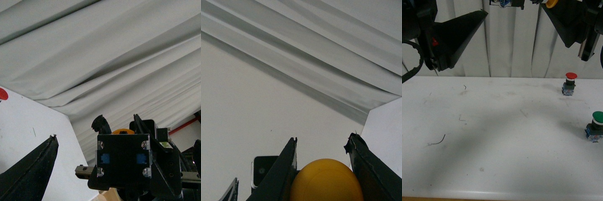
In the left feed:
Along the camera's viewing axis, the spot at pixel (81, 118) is 1.06 meters out.
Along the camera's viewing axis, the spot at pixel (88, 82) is 0.75 meters out.
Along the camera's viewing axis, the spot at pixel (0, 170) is 0.42 meters out.
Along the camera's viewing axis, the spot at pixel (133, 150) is 0.14 meters out.
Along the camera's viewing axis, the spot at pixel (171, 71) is 1.00 meters out.
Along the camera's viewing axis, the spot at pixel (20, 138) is 0.55 meters out.
